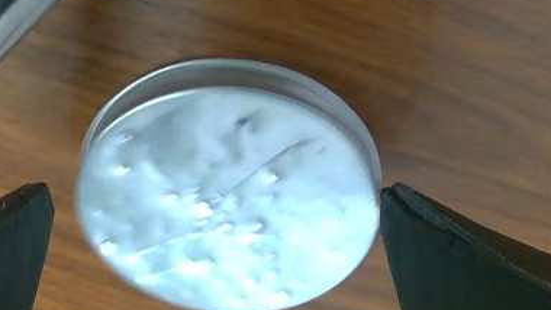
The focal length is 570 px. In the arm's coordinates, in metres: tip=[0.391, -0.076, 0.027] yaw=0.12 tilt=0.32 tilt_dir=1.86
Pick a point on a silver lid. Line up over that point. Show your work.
Silver lid: at (229, 183)
Where the gripper would land: (213, 183)
Offset right in the image ≈ 0.004 m
Offset up in the image ≈ 0.001 m
Image right, in the arm's axes = (cos(yaw), sin(yaw)) = (cos(0.12), sin(0.12)) = (0.993, 0.120)
Image up, in the arm's axes = (-sin(yaw), cos(yaw)) = (-0.120, 0.993)
Move = offset right × image right + offset up × image up = 0.004 × (0.993, 0.120) + 0.001 × (-0.120, 0.993) = (0.004, 0.001) m
Goal = tip + move = (0.391, -0.076) + (0.004, 0.001) = (0.395, -0.075) m
Length of the move = √(0.004² + 0.001²) = 0.004 m
Lined up to begin with (within 0.02 m)? 0.004 < 0.02, so yes
